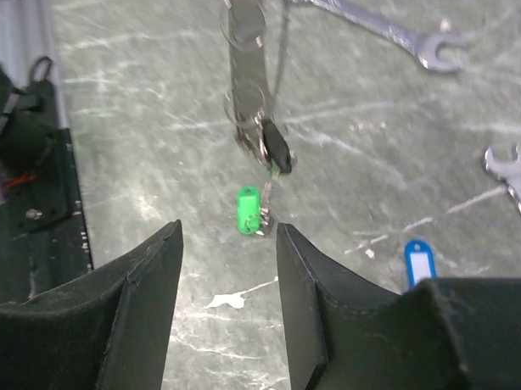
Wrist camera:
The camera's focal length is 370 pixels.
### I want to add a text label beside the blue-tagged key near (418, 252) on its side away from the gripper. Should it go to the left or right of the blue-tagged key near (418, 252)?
right

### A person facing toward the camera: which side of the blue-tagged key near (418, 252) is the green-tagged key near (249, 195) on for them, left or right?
right

